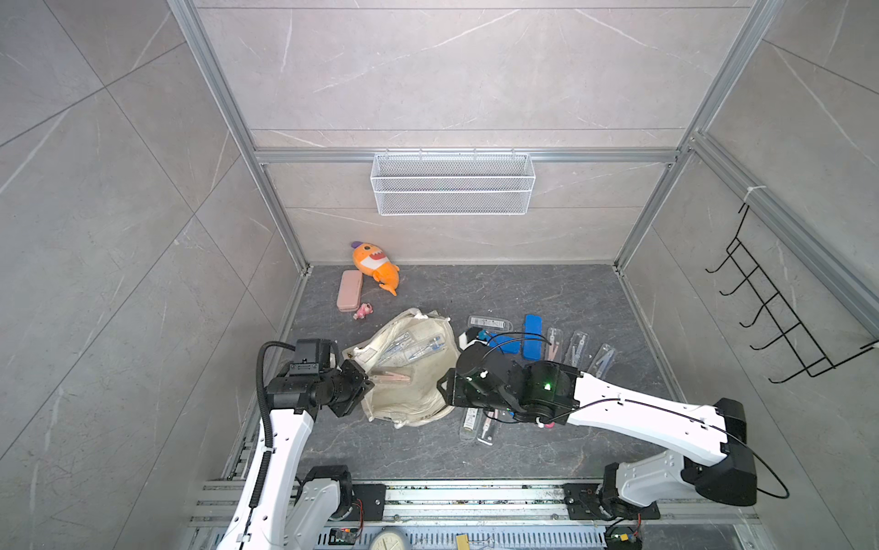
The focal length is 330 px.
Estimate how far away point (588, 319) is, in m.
1.08
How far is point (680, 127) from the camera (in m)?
0.90
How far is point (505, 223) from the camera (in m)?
1.14
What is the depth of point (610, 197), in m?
1.05
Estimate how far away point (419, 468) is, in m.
0.80
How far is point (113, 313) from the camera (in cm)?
56.3
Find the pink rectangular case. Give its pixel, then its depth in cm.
(349, 290), 112.6 cm
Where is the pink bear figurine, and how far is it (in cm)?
(365, 309), 107.2 cm
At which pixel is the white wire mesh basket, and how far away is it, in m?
(448, 188), 0.901 m
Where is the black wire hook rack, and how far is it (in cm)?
(814, 361), 59.0 cm
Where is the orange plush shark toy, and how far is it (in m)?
(370, 260), 1.129 m
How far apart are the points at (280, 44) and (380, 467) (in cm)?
100.2
